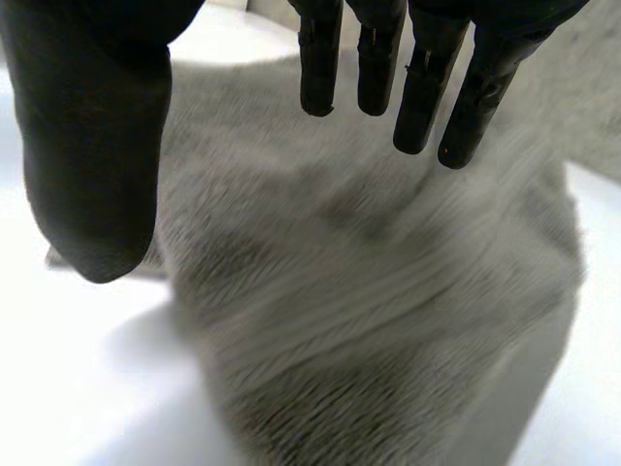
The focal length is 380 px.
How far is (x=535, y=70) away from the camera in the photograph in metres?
0.581

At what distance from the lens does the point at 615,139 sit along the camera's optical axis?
542mm

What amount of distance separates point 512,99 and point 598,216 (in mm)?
247

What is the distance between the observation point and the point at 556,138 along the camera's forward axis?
23.11 inches

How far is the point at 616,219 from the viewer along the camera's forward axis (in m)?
0.464

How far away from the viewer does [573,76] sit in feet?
1.813

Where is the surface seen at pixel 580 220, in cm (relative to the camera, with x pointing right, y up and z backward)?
(31.9, 1.0, -44.1)

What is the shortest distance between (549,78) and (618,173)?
0.563 feet

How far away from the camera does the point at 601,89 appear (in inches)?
21.16

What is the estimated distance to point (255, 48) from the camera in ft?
2.200

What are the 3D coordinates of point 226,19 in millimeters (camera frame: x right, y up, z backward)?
(-165, 431, -780)

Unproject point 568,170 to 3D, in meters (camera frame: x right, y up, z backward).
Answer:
(0.381, 0.087, -0.553)

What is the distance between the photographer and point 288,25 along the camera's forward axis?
0.847m

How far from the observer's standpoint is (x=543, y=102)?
23.02 inches

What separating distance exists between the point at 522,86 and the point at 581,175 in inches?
6.49

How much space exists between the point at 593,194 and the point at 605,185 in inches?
2.29
